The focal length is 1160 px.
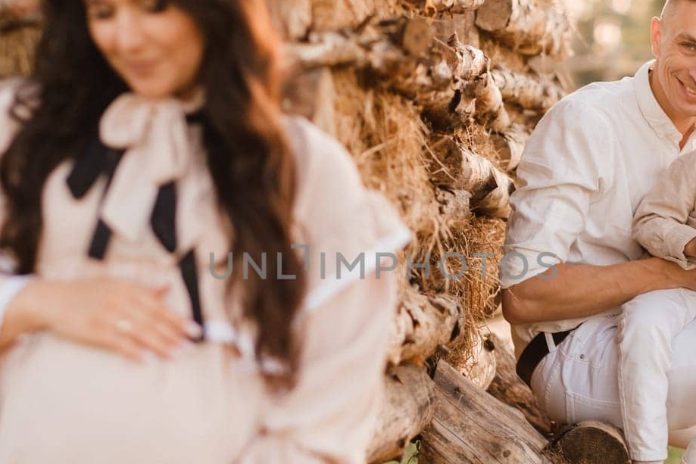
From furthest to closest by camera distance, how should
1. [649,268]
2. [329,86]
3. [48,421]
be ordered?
[649,268], [329,86], [48,421]

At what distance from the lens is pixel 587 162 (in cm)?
346

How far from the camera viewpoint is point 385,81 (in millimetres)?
2720

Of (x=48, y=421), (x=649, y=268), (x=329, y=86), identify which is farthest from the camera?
(x=649, y=268)

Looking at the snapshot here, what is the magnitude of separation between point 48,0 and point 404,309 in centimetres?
118

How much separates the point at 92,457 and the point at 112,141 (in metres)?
0.52

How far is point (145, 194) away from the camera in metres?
1.90

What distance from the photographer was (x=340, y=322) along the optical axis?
6.38ft

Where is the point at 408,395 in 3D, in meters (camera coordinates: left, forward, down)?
(-0.15, 2.90, 0.41)

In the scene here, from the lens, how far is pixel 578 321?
348cm

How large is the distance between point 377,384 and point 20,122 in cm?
76

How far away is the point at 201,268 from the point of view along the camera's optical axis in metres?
1.92

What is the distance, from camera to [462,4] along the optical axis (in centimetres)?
348

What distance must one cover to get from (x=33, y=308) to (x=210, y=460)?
378 mm

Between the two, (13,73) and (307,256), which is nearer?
(307,256)

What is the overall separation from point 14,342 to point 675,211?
6.88 ft

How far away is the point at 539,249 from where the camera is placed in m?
3.40

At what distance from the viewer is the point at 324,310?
1941 millimetres

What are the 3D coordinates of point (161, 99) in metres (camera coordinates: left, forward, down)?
(0.32, 1.99, -0.22)

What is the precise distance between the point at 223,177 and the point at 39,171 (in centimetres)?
31

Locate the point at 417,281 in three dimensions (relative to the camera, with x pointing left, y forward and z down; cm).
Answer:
(-19, 313, 13)

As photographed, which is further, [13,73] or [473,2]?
[473,2]
